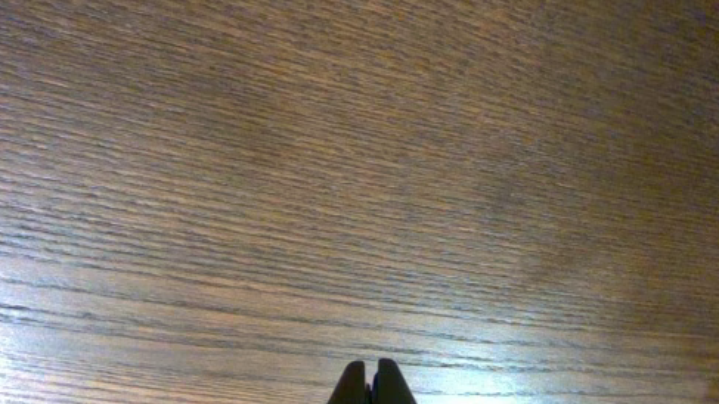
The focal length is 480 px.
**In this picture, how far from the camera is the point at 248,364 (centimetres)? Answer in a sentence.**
It's roughly 14.2 centimeters from the lens.

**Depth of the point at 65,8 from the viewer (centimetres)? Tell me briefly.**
11.5 centimeters, roughly.

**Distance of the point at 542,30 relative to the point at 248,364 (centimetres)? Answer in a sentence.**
I get 12.5 centimeters.

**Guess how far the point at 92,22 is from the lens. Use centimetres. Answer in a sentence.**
I'd estimate 11.6 centimeters.

